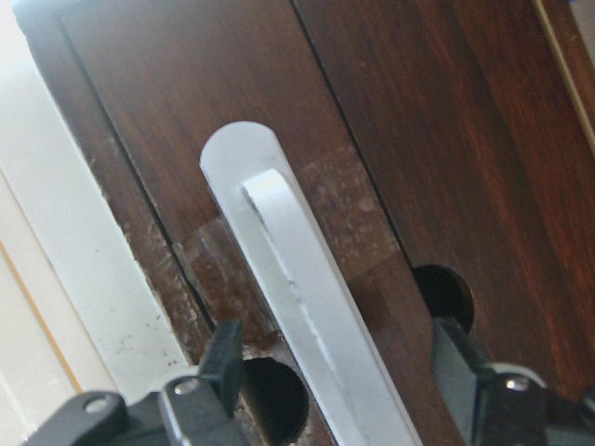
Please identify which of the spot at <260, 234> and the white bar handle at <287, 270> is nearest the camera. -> white bar handle at <287, 270>
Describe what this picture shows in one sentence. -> A gripper with dark fingers is positioned around a white bar handle attached to a dark brown wooden surface with round holes in it.
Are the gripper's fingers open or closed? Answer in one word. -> Open
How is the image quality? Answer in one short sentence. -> The image is a bit soft and hazy, with a bright, washed-out area at the upper left.
